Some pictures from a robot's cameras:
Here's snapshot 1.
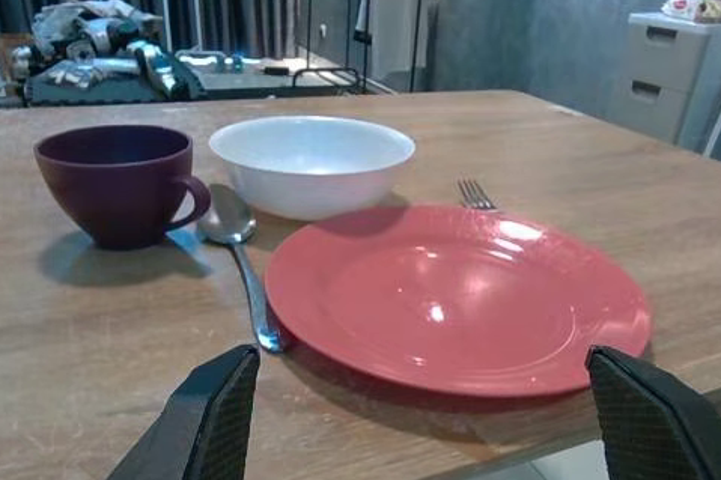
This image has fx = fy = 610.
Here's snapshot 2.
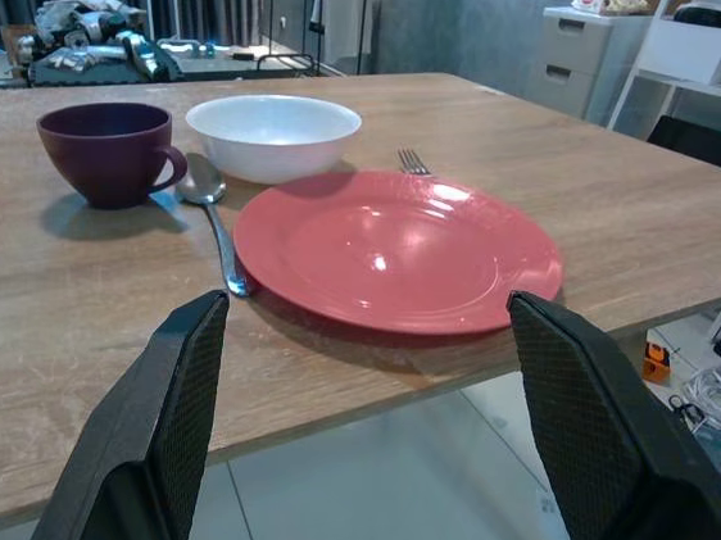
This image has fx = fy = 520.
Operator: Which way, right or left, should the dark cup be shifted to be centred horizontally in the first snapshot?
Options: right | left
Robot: right
